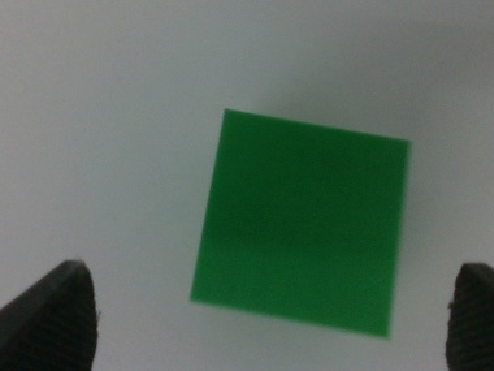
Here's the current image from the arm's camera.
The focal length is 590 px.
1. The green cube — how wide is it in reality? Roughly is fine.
2 inches
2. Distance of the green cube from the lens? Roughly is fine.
6 inches
